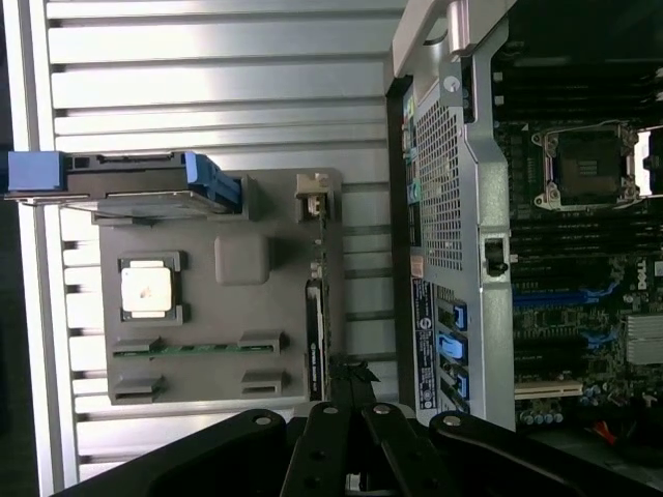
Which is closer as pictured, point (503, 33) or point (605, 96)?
point (503, 33)

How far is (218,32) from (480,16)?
0.252 metres

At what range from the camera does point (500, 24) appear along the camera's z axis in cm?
22.3

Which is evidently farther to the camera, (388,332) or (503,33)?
(388,332)

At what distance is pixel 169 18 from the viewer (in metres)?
0.367

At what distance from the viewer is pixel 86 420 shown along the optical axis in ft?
1.239

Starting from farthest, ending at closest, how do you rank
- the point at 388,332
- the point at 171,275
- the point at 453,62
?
the point at 388,332
the point at 171,275
the point at 453,62

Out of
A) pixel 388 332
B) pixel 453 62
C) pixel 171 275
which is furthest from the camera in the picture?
pixel 388 332

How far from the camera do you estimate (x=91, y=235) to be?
1.213ft

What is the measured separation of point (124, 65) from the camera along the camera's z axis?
0.368m

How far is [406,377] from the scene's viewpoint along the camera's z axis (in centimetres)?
37.0

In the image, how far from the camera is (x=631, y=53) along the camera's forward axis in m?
0.348

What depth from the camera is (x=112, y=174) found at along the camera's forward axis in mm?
217

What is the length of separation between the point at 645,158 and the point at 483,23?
0.828 ft

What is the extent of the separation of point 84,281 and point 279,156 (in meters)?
0.212

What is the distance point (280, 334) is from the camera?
0.372m

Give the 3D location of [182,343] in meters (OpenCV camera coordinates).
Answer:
(-0.134, 0.082, 0.368)

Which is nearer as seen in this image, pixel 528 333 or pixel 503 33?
pixel 503 33

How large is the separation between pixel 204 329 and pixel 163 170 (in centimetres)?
19.1

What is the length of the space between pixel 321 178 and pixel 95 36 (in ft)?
0.929

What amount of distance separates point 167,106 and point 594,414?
0.474 metres

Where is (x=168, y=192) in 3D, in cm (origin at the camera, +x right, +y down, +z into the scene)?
(-8.7, -3.3, 21.8)

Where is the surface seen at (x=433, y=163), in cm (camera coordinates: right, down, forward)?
(7.2, -6.4, 28.7)
